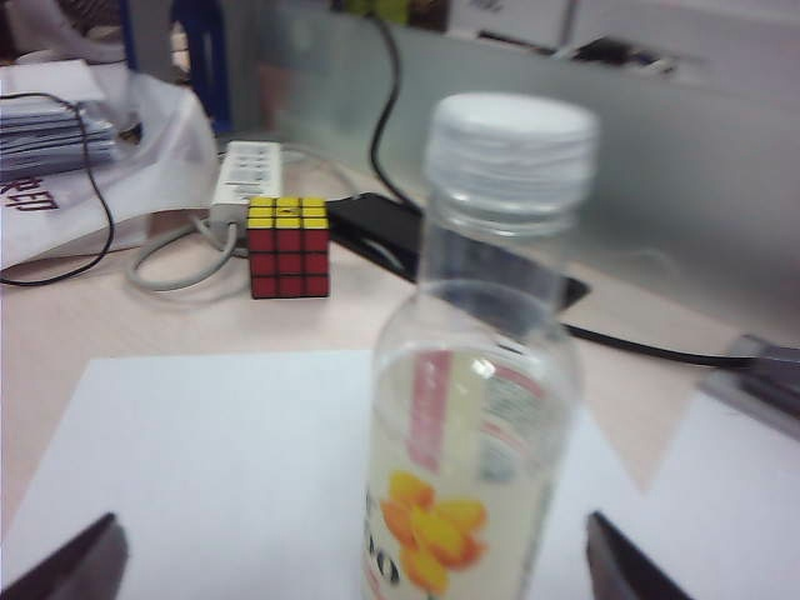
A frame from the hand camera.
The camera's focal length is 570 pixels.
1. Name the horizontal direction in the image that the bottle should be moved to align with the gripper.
Left
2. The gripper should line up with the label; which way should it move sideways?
Right
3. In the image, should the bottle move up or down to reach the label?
Down
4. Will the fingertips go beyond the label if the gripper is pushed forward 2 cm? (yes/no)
No
